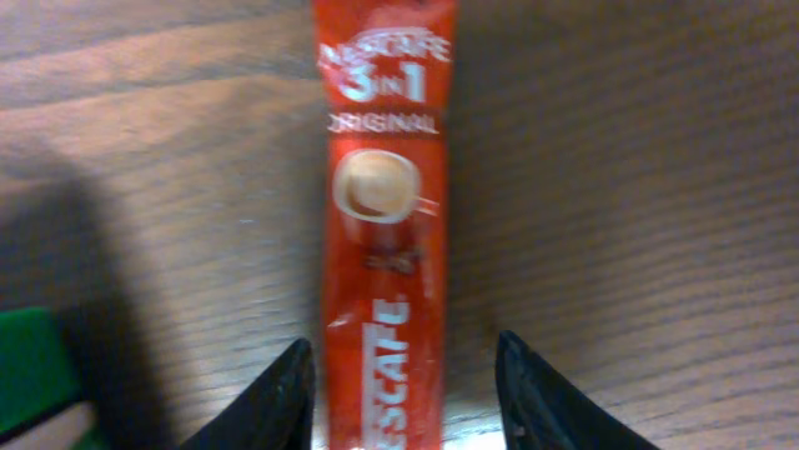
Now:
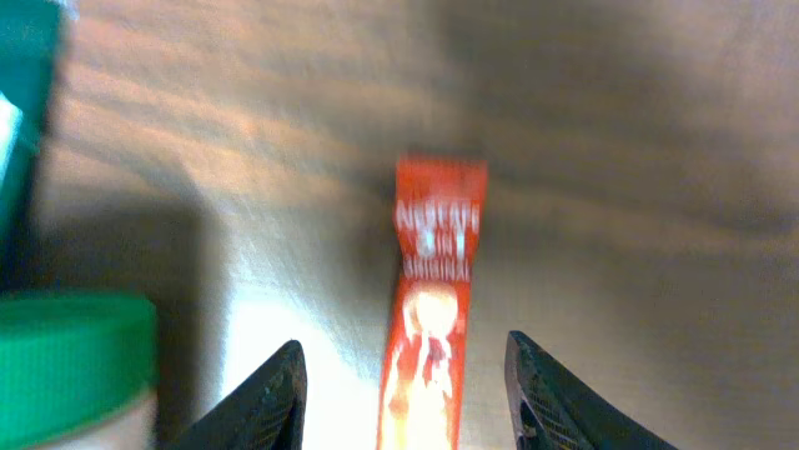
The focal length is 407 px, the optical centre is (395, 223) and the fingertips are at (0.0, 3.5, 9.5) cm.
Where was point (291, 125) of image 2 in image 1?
[140, 33]
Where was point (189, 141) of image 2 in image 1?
[40, 109]
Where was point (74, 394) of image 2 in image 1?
out of view
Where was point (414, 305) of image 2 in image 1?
[350, 178]
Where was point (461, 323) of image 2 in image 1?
[429, 199]
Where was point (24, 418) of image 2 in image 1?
out of view
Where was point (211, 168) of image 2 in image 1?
[74, 128]
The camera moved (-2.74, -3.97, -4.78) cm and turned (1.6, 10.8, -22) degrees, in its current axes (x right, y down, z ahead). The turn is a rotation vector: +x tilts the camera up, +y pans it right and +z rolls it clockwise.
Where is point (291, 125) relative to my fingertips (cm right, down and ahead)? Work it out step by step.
In image 1: (140, 33)
Lens distortion: small
Corrected for the turn = (140, 33) rotated by (-1.6, -10.8, 22) degrees = (130, -83)
Shift in y = -83 − 125 = -208 px
Pixels from centre = -83 − 223 = -306 px
Depth = (focal length × move down − pixels from centre × move ahead) / shift = (407 × (-3.97) − (-306) × (-4.78)) / (-208) = (-1615.79 − 1462.68) / (-208) = -3078.47 / (-208) = 14.8 cm
Right of the camera = (x − centre x) × depth / focal length = (291 − 395) × 14.8 / 407 = -3.8 cm
Down from the camera = (y − centre y) × depth / focal length = (125 − 223) × 14.8 / 407 = -3.6 cm
From the fingertips = (right, down, depth) − fingertips = (-3.8, -3.6, 14.8) − (0.0, 3.5, 9.5) = (-3.8, -7.1, 5.3) cm
Would closing now pinch that exact spot? no
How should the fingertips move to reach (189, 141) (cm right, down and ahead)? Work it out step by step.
In image 1: (40, 109)
Lens distortion: small
Corrected for the turn = (40, 109) rotated by (-1.6, -10.8, 22) degrees = (-28, -64)
Shift in x = -28 − 189 = -217 px
Pixels from centre = -28 − 395 = -423 px
Depth = (focal length × move right − pixels from centre × move ahead) / shift = (407 × (-2.74) − (-423) × (-4.78)) / (-217) = (-1115.18 − 2021.94) / (-217) = -3137.12 / (-217) = 14.5 cm
Right of the camera = (x − centre x) × depth / focal length = (189 − 395) × 14.5 / 407 = -7.3 cm
Down from the camera = (y − centre y) × depth / focal length = (141 − 223) × 14.5 / 407 = -2.9 cm
From the fingertips = (right, down, depth) − fingertips = (-7.3, -2.9, 14.5) − (0.0, 3.5, 9.5) = (-7.3, -6.4, 5.0) cm
Would closing now pinch that exact spot? no
